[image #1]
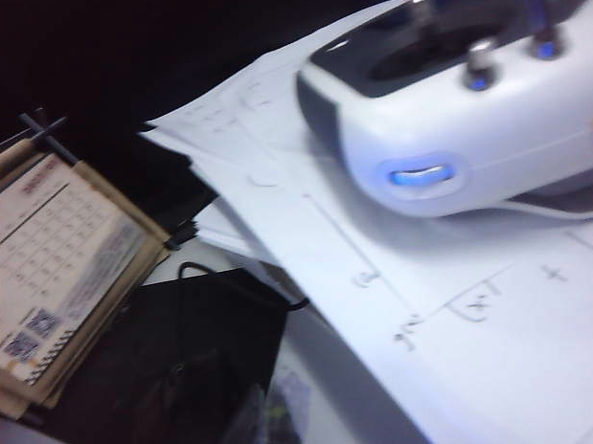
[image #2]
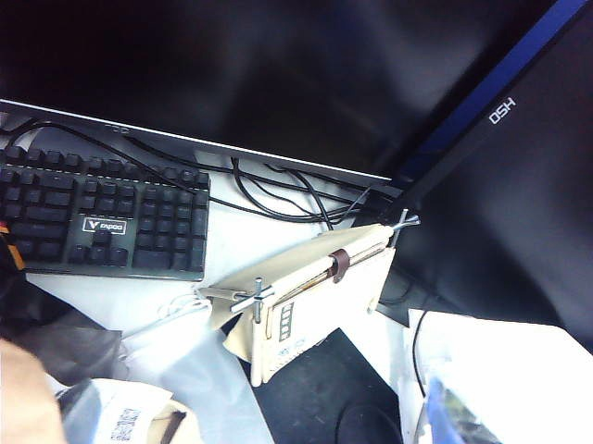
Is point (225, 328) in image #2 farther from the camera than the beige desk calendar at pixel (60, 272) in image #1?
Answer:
yep
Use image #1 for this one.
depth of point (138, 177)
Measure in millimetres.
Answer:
477 millimeters
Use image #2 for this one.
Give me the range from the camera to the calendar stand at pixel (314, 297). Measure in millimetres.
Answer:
438 millimeters
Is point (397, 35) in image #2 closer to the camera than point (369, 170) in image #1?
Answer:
nope
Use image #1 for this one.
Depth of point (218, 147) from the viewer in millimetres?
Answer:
286 millimeters
